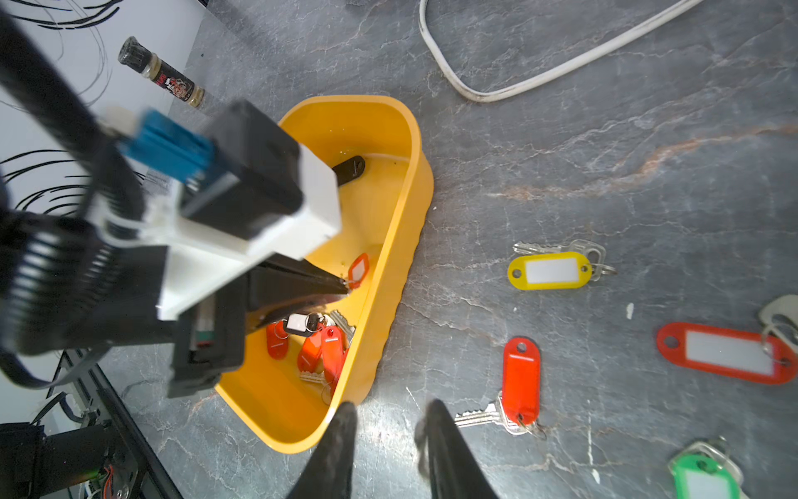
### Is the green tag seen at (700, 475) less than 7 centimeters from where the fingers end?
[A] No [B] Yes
A

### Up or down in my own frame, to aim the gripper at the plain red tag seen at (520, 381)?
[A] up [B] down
B

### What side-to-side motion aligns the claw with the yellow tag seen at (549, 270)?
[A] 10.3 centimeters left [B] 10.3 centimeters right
B

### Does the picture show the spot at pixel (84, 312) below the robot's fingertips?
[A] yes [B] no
B

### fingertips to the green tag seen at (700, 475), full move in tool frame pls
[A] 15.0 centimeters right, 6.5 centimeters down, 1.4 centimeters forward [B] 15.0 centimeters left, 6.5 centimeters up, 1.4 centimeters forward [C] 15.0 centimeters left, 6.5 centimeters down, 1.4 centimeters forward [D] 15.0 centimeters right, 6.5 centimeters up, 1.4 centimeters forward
A

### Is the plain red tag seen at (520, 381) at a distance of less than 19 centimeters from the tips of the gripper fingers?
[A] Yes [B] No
A

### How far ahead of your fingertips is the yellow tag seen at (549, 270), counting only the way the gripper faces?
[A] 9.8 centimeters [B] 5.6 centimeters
A

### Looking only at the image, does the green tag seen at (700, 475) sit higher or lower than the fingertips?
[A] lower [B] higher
A

